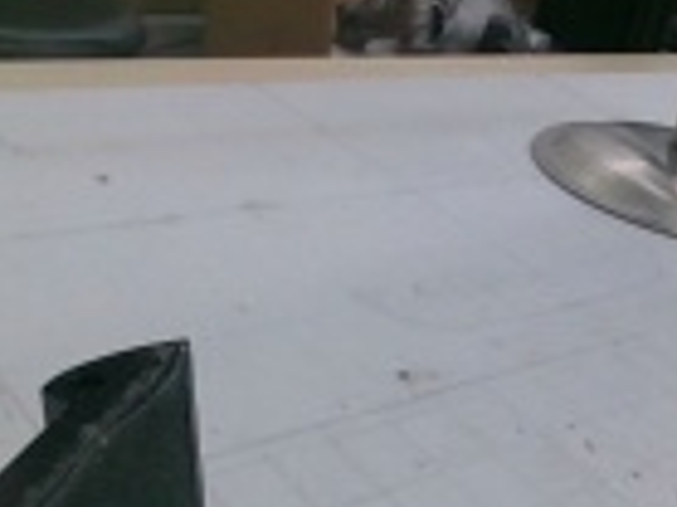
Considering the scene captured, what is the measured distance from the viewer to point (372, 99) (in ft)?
1.814

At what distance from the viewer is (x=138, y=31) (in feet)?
4.322

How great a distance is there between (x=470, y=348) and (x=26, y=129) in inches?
8.18

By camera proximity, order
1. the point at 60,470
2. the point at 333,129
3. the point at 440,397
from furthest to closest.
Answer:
1. the point at 333,129
2. the point at 440,397
3. the point at 60,470

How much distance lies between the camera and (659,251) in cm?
43.8

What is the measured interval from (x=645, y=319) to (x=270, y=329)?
140 millimetres

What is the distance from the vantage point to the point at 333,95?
1.798 feet

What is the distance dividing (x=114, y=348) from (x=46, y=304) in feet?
0.096

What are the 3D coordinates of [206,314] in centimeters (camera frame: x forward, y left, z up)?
(33.4, 3.9, -1.9)

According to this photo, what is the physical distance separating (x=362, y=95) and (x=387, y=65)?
6.4 cm

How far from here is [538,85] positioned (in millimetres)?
629

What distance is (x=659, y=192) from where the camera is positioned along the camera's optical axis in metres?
0.488

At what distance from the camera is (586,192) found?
47.8 cm

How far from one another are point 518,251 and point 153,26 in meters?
2.250

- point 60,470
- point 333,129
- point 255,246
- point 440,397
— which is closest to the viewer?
point 60,470

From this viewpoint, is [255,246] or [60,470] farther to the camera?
[255,246]

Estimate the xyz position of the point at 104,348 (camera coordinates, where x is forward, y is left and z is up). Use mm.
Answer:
(309, 65, -28)

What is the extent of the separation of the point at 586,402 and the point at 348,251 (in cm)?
11.1

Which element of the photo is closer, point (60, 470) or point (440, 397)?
point (60, 470)

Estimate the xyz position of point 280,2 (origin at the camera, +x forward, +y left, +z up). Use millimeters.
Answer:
(2435, 118, 548)

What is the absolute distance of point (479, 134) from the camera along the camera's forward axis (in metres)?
0.531

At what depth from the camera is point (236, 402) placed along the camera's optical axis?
294mm
